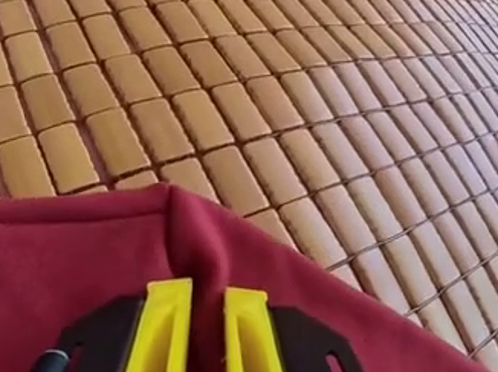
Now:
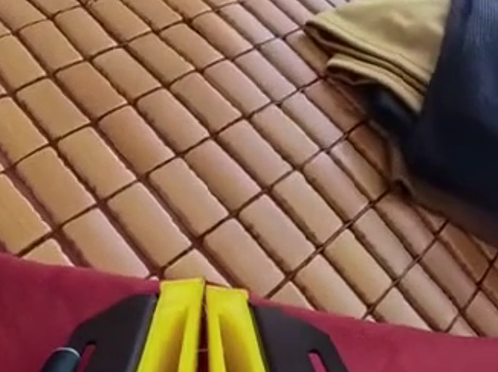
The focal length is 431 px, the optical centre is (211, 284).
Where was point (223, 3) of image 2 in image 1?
[454, 92]
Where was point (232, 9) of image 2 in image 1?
[461, 99]
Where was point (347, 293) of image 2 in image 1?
out of view
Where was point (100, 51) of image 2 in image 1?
[371, 110]
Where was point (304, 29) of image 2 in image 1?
out of view
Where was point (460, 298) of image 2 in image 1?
out of view
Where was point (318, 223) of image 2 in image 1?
out of view
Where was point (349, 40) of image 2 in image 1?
out of view
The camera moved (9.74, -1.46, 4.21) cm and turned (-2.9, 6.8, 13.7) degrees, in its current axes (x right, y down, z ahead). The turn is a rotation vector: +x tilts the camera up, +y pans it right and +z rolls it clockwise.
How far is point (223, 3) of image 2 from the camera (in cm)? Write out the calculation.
In image 1: (454, 92)
Lens distortion: too large to triangulate
Estimated depth ≈ 23.6 cm
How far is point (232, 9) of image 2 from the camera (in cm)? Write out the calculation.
In image 1: (461, 99)
Lens distortion: too large to triangulate
Estimated depth ≈ 23.5 cm
